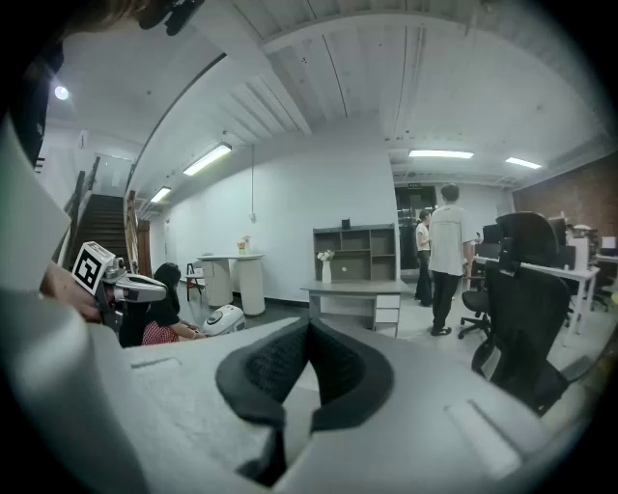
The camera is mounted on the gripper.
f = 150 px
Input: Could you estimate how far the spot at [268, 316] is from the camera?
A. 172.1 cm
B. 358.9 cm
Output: A
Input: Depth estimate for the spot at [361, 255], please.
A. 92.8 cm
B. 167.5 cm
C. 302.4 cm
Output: B
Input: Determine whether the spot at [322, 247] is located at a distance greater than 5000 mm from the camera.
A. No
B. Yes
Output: A
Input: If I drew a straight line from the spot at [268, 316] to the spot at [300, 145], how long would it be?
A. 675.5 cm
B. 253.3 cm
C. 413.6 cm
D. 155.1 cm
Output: B
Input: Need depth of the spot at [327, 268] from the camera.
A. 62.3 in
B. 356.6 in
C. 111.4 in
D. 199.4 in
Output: A
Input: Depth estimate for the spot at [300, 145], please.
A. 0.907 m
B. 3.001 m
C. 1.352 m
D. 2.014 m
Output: D
